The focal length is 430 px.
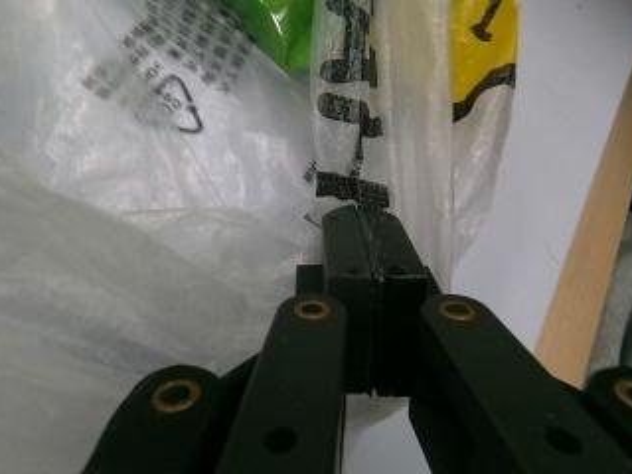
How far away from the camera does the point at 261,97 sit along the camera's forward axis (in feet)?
0.390

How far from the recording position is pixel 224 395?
6.1cm

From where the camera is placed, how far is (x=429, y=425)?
75 mm

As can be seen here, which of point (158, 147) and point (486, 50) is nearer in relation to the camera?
point (158, 147)

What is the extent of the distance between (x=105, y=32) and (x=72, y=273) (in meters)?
0.063

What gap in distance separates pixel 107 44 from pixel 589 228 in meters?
0.193

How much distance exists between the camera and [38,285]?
90 millimetres

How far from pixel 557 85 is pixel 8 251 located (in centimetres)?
19.9

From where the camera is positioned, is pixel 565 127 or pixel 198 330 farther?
pixel 565 127

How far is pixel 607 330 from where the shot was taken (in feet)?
0.640

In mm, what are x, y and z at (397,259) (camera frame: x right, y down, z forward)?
(17, 5, 87)

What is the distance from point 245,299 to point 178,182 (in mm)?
37

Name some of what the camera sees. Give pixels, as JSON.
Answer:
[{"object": "film", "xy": [390, 119]}]

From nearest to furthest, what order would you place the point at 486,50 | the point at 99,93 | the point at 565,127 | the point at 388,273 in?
the point at 388,273
the point at 99,93
the point at 486,50
the point at 565,127

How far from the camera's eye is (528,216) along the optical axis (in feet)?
0.497

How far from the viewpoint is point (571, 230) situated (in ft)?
0.516

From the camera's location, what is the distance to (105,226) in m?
0.099

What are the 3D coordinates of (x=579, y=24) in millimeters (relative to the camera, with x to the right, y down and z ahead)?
(121, -97, 195)
